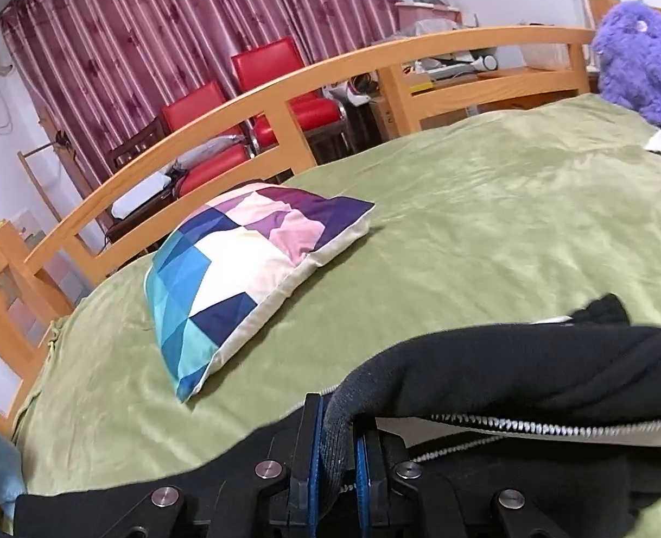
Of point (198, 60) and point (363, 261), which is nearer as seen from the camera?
point (363, 261)

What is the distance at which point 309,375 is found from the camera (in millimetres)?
340

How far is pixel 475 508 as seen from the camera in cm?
5.4

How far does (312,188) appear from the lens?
0.69 meters

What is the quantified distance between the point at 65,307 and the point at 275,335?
896mm

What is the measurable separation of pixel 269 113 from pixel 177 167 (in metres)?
1.09

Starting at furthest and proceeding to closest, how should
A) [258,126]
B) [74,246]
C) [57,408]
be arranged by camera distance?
[258,126] → [74,246] → [57,408]

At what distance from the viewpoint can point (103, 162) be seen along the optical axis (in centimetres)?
178.6

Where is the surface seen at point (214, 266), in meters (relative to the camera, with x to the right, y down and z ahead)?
(-0.148, -0.006, 0.414)

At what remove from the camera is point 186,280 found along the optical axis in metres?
0.41

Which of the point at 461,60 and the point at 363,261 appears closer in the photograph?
the point at 363,261

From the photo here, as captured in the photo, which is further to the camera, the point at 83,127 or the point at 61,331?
the point at 83,127

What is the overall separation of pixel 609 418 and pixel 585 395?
0.02 meters

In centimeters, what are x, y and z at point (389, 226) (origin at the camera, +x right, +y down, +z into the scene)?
(8.9, -6.5, 50.1)

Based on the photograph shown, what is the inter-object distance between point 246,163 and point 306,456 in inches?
29.97

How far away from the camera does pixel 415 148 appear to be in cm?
68.4

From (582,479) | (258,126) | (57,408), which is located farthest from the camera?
(258,126)

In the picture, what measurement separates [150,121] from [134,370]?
1852mm

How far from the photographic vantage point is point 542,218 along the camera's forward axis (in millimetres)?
399

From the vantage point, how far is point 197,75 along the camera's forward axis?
5.452 ft

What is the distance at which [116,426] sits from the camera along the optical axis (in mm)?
385

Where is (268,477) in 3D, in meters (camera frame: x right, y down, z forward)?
(-0.015, 0.049, 0.068)

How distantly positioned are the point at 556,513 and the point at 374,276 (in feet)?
1.12
